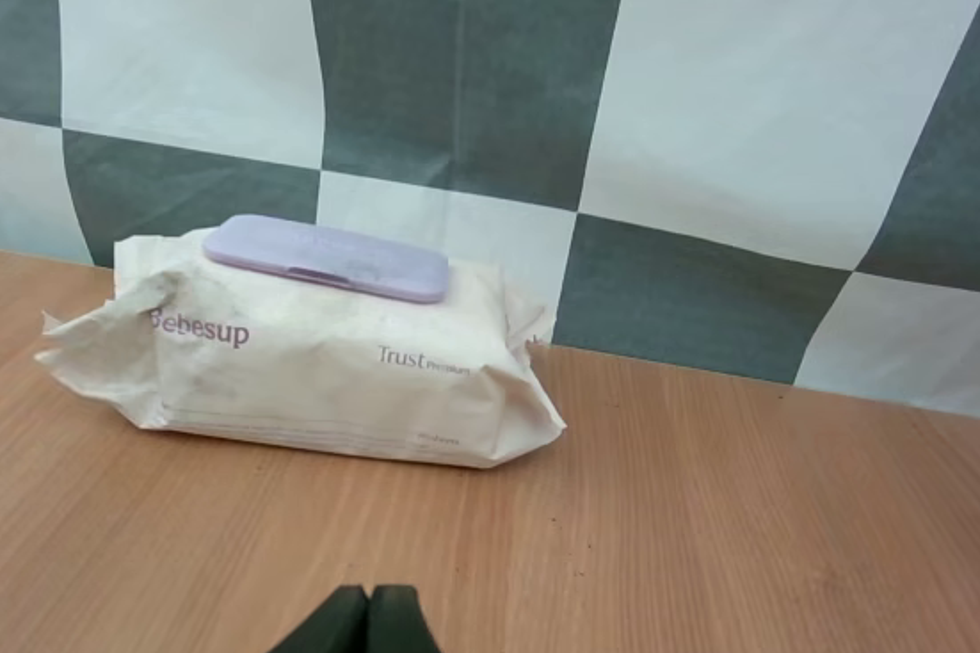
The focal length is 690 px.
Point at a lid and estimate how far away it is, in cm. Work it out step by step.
Position in the image: (326, 257)
Endpoints: (213, 233), (448, 281)
Size in pixels = √((448 − 213)² + (281 − 233)²) = 240 px
Real size ≈ 11.1 cm
Depth = focal length × real size / size in pixels = 690 × 11.1 / 240 = 31.9 cm
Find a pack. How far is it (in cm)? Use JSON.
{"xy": [315, 369], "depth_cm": 29.6}
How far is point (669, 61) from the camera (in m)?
0.34
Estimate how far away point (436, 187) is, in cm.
41.0
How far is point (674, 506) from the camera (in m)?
0.33
